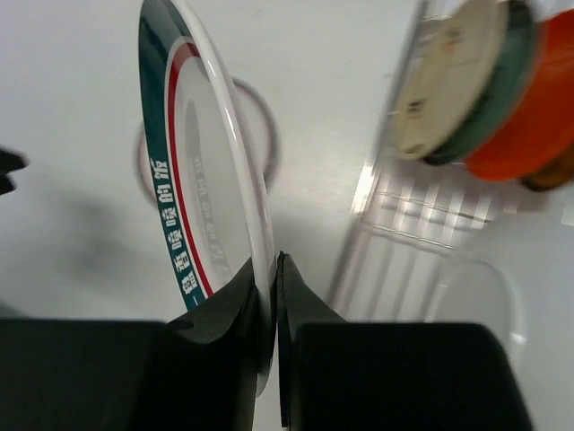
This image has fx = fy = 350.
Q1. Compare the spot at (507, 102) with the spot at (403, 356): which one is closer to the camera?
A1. The spot at (403, 356).

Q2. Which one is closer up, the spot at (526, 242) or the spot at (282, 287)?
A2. The spot at (282, 287).

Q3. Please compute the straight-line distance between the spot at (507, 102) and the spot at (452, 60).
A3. 10.1 cm.

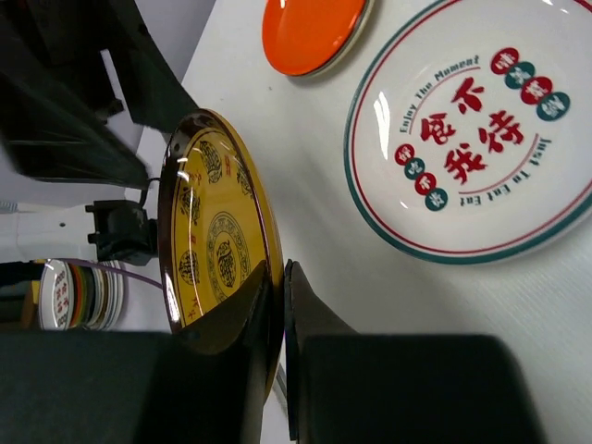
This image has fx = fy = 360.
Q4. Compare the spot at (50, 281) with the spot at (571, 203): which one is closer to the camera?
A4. The spot at (571, 203).

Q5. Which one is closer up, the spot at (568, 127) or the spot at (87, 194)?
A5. The spot at (568, 127).

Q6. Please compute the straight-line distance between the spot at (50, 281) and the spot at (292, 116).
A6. 70.9 cm.

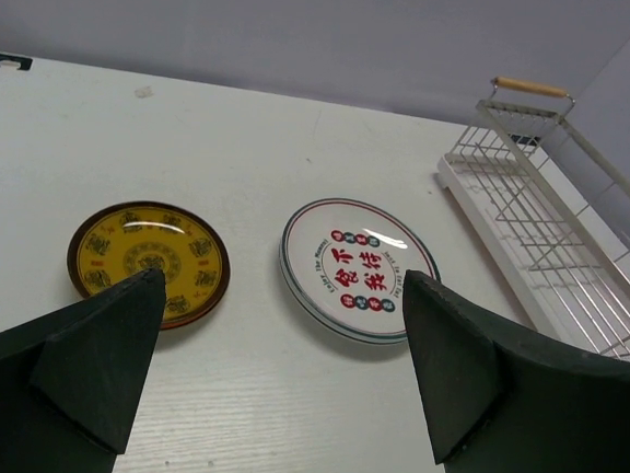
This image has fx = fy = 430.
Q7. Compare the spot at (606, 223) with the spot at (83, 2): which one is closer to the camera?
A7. The spot at (83, 2).

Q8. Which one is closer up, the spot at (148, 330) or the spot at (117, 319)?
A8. The spot at (117, 319).

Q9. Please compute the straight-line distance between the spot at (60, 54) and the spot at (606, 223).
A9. 102.3 cm.

